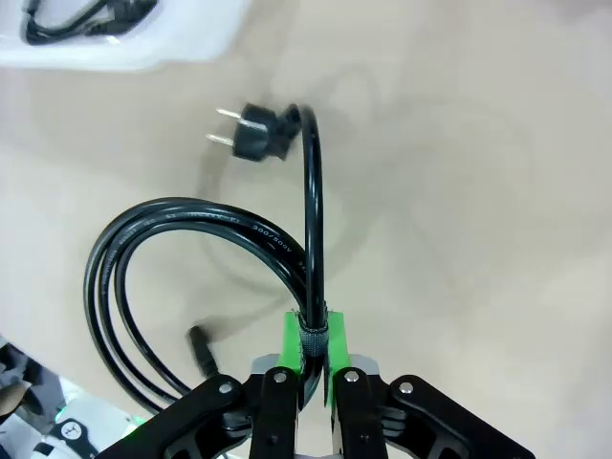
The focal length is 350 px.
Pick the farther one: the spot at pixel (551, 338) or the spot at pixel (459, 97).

The spot at pixel (551, 338).

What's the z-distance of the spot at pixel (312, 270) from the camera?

13.1 centimeters.

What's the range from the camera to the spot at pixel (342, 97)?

21.9 centimeters.

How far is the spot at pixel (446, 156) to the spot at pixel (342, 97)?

8.1 centimeters.

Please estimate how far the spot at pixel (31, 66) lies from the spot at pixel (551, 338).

56.0 centimeters.

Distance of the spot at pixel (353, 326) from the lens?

27.0 centimeters.

